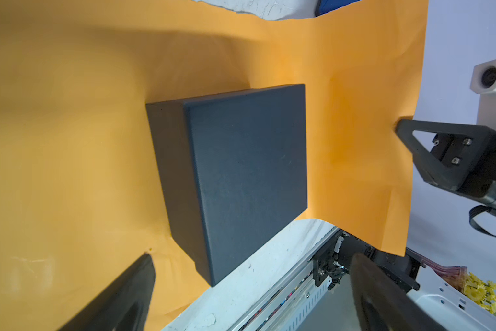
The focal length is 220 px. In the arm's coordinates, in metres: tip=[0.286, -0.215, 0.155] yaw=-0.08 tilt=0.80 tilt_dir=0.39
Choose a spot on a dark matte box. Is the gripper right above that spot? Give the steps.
Dark matte box: pixel (229, 141)
Spot straight below the gripper: (145, 188)
Gap right in the picture ≈ 0.036 m
Gap up in the picture ≈ 0.044 m
Picture right, in the arm's axes = (cos(yaw), sin(yaw)) = (cos(-0.08), sin(-0.08)) = (0.997, -0.080)
Picture up, in the arm's axes = (-sin(yaw), cos(yaw)) = (0.080, 0.997)
Move = gap right × picture right + gap up × picture up = 0.036 × (0.997, -0.080) + 0.044 × (0.080, 0.997) = (0.039, 0.041) m
New position = tip + move = (0.286, -0.215) + (0.039, 0.041) = (0.325, -0.174) m
Length of the move = √(0.039² + 0.041²) = 0.057 m
Lined up (within 0.02 m)? 0.057 ≥ 0.02, so no
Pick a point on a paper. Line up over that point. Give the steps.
Paper: pixel (67, 49)
Spot straight below the gripper: (145, 188)
Gap right in the picture ≈ -0.044 m
Gap up in the picture ≈ 0.103 m
Picture right, in the arm's axes = (cos(yaw), sin(yaw)) = (cos(-0.08), sin(-0.08)) = (0.997, -0.080)
Picture up, in the arm's axes = (-sin(yaw), cos(yaw)) = (0.080, 0.997)
Move = gap right × picture right + gap up × picture up = -0.044 × (0.997, -0.080) + 0.103 × (0.080, 0.997) = (-0.036, 0.106) m
New position = tip + move = (0.286, -0.215) + (-0.036, 0.106) = (0.250, -0.109) m
Length of the move = √((-0.036)² + 0.106²) = 0.112 m
Lined up already (within 0.02 m)? 0.112 ≥ 0.02, so no
